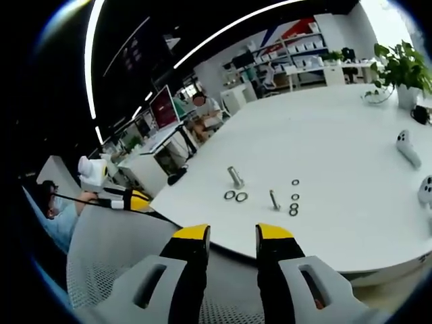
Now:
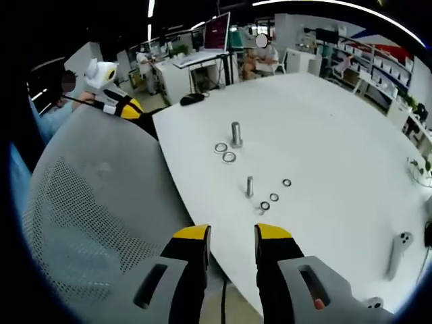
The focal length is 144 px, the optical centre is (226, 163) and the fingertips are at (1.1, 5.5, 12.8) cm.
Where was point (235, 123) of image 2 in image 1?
[229, 168]
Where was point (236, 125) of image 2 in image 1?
[231, 169]
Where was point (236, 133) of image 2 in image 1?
[235, 176]
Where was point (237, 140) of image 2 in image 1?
[238, 181]
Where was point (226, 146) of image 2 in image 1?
[233, 191]
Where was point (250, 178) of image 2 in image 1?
[271, 191]
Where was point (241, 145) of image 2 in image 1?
[244, 183]
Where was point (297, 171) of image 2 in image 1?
[297, 171]
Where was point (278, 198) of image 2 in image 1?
[298, 196]
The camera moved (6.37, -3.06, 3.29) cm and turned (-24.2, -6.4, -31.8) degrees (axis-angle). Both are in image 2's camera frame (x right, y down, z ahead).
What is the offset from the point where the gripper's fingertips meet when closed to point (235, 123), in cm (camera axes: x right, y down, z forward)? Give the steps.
In image 1: (229, 168)
Lens distortion: small
With the camera's turn undone = (229, 168) rotated by (24.2, 6.4, 31.8) degrees = (260, 113)
Shift in x = 260 - 235 = 25 px
Pixels from centre = 260 - 226 = 34 px
Depth = (focal length * move right - pixels from centre * move ahead) / shift = (144 * 6.37 - 34 * 3.29) / 25 = (917.28 - 111.86) / 25 = 805.42 / 25 = 32.2 cm
Right of the camera ≈ 2.0 cm
Down from the camera ≈ -9.2 cm
Offset = (right, down, depth) - fingertips = (2.0, -9.2, 32.2) - (1.1, 5.5, 12.8) = (0.9, -14.7, 19.4) cm
Is that point where the fingertips would close? no
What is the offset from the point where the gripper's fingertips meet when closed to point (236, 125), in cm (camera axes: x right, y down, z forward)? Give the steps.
In image 1: (231, 169)
Lens distortion: small
With the camera's turn undone = (231, 169) rotated by (24.2, 6.4, 31.8) degrees = (261, 115)
Shift in x = 261 - 236 = 25 px
Pixels from centre = 261 - 226 = 35 px
Depth = (focal length * move right - pixels from centre * move ahead) / shift = (144 * 6.37 - 35 * 3.29) / 25 = (917.28 - 115.15) / 25 = 802.13 / 25 = 32.1 cm
Right of the camera ≈ 2.3 cm
Down from the camera ≈ -8.7 cm
Offset = (right, down, depth) - fingertips = (2.3, -8.7, 32.1) - (1.1, 5.5, 12.8) = (1.2, -14.2, 19.3) cm
Is that point where the fingertips would close? no
